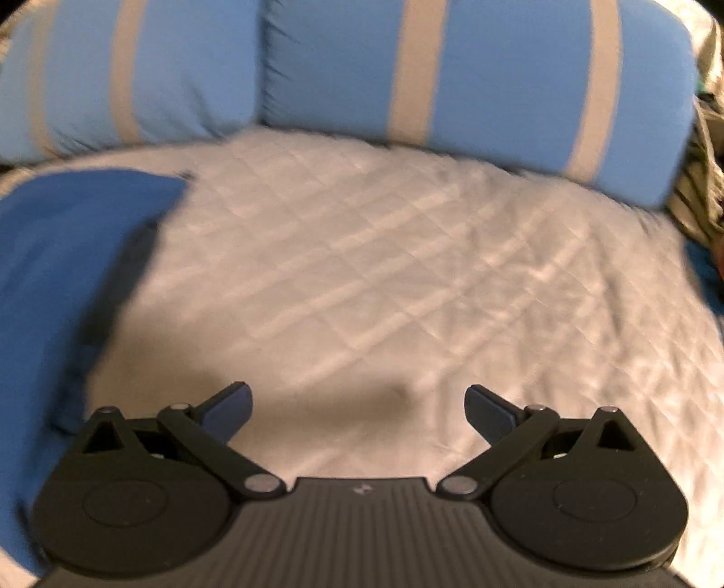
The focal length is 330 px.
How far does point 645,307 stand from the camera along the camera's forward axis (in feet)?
0.74

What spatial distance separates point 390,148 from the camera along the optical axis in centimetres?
36.7

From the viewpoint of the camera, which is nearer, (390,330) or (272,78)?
(390,330)

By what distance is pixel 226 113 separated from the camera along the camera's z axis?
336mm

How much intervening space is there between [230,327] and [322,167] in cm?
20.6

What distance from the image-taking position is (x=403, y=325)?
0.22m

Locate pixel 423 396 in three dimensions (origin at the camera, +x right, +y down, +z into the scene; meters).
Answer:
(0.038, 0.053, 0.189)

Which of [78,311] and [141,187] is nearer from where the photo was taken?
[78,311]

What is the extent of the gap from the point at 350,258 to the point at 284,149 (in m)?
0.18

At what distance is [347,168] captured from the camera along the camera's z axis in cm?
33.3

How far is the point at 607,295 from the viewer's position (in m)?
0.23

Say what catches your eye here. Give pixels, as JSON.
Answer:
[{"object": "garment", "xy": [54, 271]}]

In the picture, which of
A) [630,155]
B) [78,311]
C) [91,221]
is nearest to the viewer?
[78,311]

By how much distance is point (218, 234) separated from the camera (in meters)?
0.26

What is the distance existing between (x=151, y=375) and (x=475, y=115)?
384 mm

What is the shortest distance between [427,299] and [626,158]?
0.34 meters

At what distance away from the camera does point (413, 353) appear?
207 mm

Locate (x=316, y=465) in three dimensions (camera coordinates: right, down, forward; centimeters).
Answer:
(-2.3, 8.4, 16.1)
